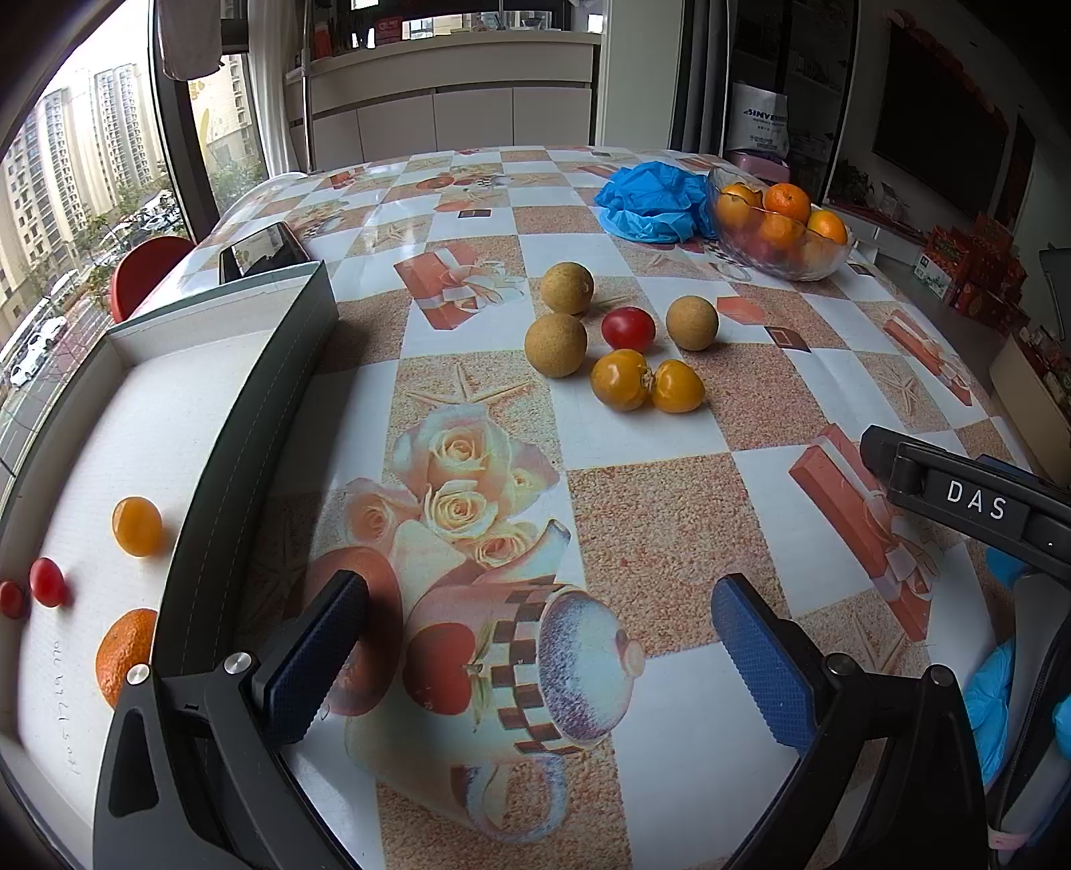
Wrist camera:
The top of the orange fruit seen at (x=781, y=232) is 5 cm above the tabletop.
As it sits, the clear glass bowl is 4 cm tall.
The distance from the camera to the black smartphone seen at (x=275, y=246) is 26 cm.
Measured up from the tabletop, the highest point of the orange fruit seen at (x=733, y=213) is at 5 cm.
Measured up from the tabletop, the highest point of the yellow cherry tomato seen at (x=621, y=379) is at 2 cm.
